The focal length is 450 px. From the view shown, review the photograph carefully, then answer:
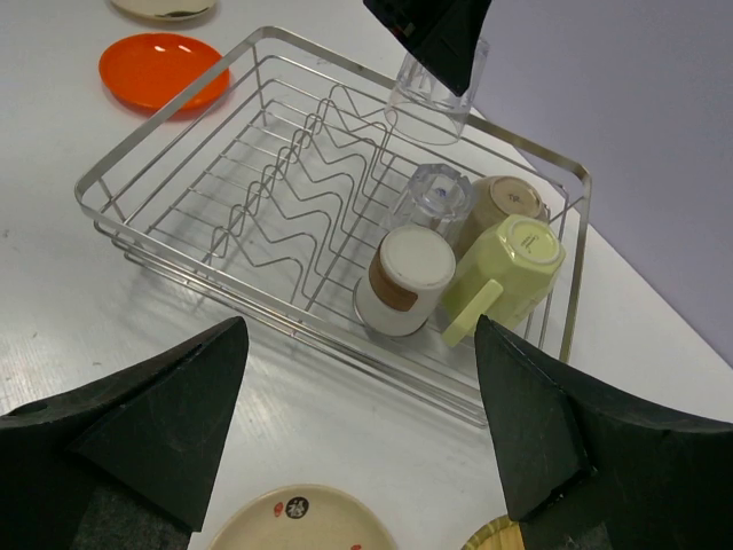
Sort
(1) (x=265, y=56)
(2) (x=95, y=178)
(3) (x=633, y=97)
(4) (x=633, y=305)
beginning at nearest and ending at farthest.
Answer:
(2) (x=95, y=178)
(3) (x=633, y=97)
(4) (x=633, y=305)
(1) (x=265, y=56)

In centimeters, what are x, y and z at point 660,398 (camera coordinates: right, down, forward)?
(31.1, 13.7, 48.6)

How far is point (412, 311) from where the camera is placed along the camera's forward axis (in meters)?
0.369

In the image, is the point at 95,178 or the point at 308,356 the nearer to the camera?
the point at 95,178

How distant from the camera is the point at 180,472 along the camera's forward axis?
99mm

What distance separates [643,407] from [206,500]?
104 mm

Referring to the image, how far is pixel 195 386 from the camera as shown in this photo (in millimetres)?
107

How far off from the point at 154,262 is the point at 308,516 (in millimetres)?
267

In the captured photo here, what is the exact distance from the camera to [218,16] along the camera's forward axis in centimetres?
67.1

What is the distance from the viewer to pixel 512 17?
0.585 meters

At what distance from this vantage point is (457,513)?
377 mm

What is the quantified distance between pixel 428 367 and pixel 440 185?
0.576ft

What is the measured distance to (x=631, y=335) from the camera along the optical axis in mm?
524

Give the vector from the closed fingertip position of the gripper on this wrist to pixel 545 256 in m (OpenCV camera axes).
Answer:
(0.146, -0.032, 0.222)

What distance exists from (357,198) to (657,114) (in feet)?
1.141

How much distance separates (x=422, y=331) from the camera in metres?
0.457

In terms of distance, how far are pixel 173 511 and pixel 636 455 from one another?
0.091 meters

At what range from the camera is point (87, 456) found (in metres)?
0.068

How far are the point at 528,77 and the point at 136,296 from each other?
546 mm

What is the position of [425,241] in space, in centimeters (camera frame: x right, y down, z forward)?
(4.3, -2.7, 38.3)

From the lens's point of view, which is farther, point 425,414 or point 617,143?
point 617,143

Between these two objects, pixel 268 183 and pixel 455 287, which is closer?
pixel 455 287

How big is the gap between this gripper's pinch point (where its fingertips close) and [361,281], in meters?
0.268

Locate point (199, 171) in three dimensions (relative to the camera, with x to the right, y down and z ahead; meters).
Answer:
(-0.198, -0.115, 0.507)

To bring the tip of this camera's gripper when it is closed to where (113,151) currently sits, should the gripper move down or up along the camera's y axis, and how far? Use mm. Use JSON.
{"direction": "up", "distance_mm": 116}

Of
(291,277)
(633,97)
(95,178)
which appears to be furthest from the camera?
(633,97)

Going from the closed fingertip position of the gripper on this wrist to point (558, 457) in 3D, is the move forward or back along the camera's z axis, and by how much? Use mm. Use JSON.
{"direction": "back", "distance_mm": 70}
